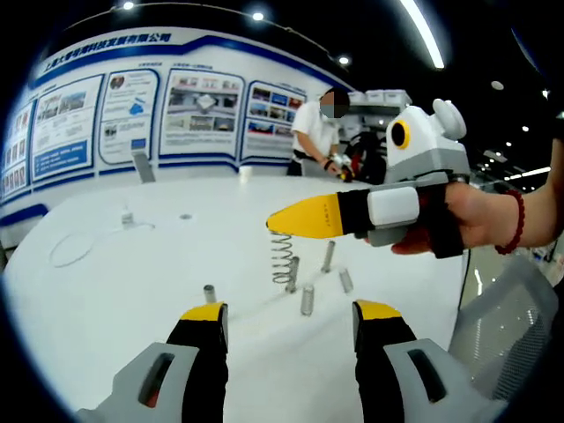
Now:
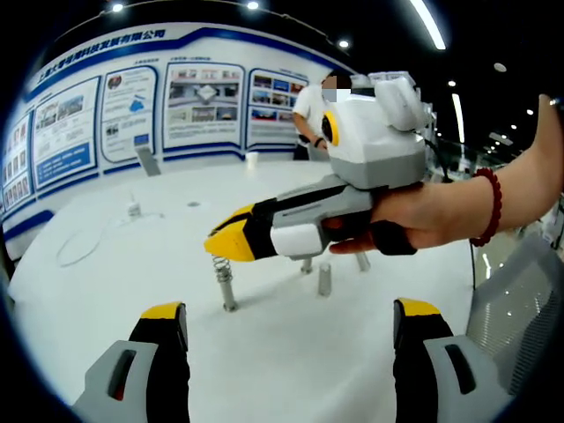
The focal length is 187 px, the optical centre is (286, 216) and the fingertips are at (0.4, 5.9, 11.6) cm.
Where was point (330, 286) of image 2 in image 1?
[313, 306]
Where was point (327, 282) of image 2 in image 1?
[310, 302]
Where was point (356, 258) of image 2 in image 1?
[340, 280]
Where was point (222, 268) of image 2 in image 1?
[208, 285]
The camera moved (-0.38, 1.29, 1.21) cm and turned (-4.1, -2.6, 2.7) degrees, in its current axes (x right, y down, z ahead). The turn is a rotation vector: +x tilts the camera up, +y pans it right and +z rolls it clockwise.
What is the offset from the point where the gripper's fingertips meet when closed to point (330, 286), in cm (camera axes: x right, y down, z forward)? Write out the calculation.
Match in image 1: (313, 306)
Lens distortion: small
Corrected for the turn = (313, 306) rotated by (4.1, 2.6, -2.7) degrees = (325, 289)
Disparity in x = 325 - 330 = -5 px, too small to triangulate
Estimated depth ≈ 22.5 cm
Right of the camera ≈ 5.7 cm
Down from the camera ≈ 9.1 cm
From the fingertips = (right, down, depth) - fingertips = (5.7, 9.1, 22.5) - (0.4, 5.9, 11.6) = (5.3, 3.2, 10.9) cm
Would the fingertips close on that exact spot? no
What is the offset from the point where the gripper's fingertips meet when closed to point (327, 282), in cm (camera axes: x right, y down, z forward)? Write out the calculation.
Match in image 1: (310, 302)
Lens distortion: small
Corrected for the turn = (310, 302) rotated by (4.1, 2.6, -2.7) degrees = (321, 285)
Disparity in x = 321 - 327 = -6 px, too small to triangulate
Estimated depth ≈ 22.8 cm
Right of the camera ≈ 5.3 cm
Down from the camera ≈ 8.6 cm
From the fingertips = (right, down, depth) - fingertips = (5.3, 8.6, 22.8) - (0.4, 5.9, 11.6) = (4.9, 2.7, 11.2) cm
Would the fingertips close on that exact spot? no
